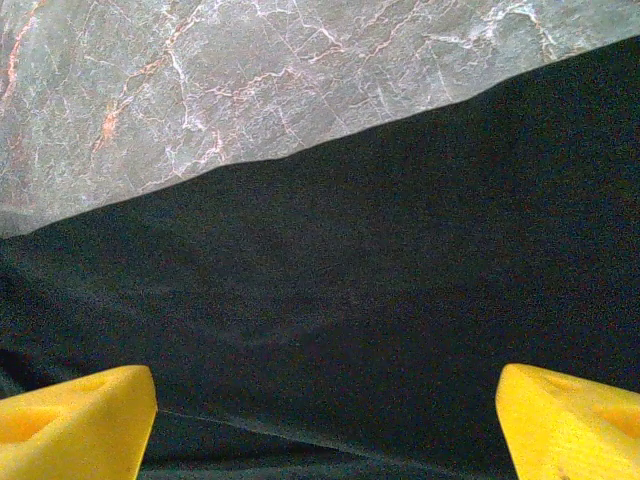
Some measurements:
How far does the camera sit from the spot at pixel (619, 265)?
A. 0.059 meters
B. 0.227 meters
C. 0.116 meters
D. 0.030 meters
C
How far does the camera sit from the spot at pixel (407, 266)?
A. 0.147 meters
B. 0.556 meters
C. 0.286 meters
A
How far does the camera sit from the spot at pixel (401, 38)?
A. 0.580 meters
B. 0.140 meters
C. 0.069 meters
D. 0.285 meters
B
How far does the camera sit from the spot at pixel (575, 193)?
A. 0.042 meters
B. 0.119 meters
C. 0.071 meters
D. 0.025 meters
B
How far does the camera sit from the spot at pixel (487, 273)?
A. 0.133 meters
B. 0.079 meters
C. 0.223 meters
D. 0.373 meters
A
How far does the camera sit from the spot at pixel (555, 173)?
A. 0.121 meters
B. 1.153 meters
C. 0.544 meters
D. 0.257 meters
A
